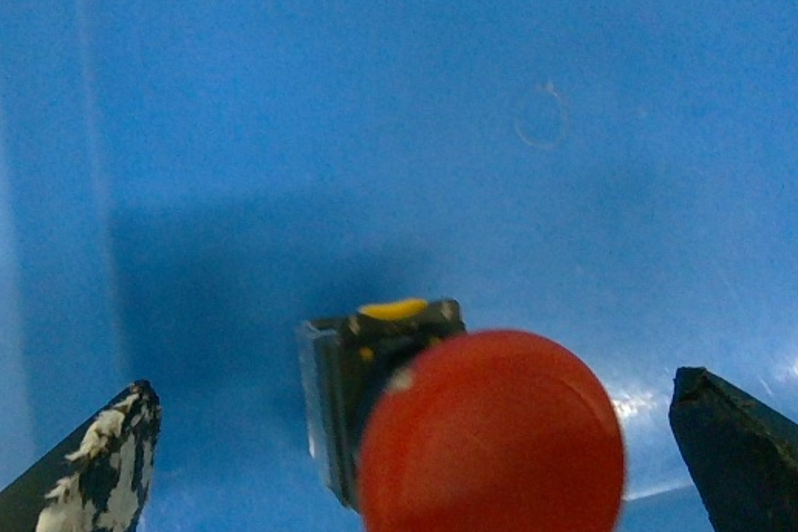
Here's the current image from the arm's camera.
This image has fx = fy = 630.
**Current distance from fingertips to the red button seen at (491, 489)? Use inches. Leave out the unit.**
1.0

